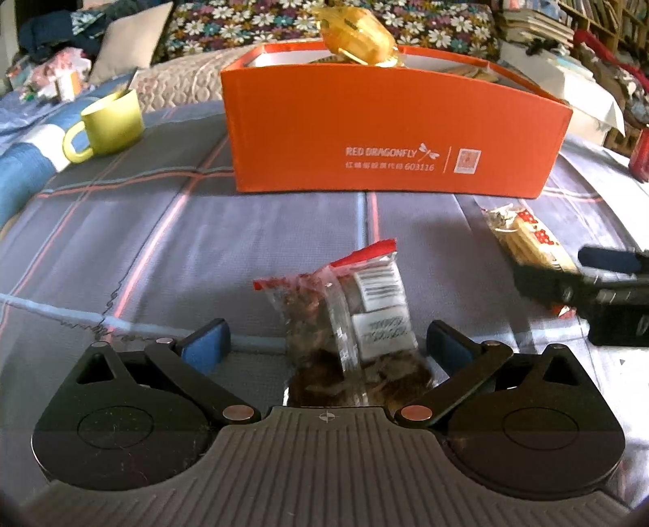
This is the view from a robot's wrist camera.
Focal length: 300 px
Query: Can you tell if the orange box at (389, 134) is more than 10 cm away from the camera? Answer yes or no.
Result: yes
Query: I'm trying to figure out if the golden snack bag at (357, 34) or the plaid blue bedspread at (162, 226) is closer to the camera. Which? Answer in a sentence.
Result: From the camera's viewpoint, the closer of the golden snack bag at (357, 34) and the plaid blue bedspread at (162, 226) is the golden snack bag.
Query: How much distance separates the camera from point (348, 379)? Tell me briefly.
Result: Point (348, 379) is at a depth of 11.8 cm.
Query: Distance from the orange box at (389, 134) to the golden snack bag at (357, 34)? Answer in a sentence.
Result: The direct distance between the golden snack bag at (357, 34) and the orange box at (389, 134) works out to 8.3 cm.
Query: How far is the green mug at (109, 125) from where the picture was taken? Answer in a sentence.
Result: Seen from the camera, the green mug at (109, 125) lies at a depth of 29.3 cm.
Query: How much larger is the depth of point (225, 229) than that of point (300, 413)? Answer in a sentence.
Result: The depth gap between point (300, 413) and the farther point (225, 229) is 14.9 cm.
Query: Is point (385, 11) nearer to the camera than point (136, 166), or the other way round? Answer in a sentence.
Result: Of point (136, 166) and point (385, 11), the shallower in depth is point (136, 166).
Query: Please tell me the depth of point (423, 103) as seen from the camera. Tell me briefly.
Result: The distance between the lens and point (423, 103) is 18.4 cm.
